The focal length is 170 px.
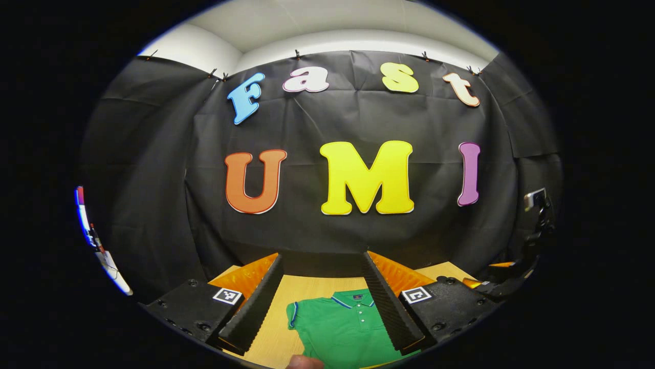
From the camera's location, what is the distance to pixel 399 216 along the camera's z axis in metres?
0.568

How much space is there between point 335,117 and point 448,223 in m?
0.677

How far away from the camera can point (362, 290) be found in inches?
19.14

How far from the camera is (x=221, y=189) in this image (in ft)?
2.144

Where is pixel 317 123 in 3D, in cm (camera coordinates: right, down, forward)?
(-3.5, -29.4, 62.4)

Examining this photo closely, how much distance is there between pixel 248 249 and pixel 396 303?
706 millimetres

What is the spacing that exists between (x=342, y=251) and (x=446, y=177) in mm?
524

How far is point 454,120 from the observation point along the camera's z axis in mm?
501

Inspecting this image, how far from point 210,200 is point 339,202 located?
0.587 meters

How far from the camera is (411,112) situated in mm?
578

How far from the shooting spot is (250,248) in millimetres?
608

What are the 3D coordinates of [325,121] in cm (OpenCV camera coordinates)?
(-0.3, -30.1, 62.2)

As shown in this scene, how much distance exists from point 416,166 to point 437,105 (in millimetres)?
383

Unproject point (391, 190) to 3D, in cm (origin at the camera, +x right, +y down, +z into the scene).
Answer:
(23.8, 1.8, 56.4)

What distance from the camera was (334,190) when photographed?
0.583 m

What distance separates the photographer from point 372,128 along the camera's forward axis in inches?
23.28

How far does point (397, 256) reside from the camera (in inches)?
22.60

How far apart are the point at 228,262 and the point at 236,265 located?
0.147 feet
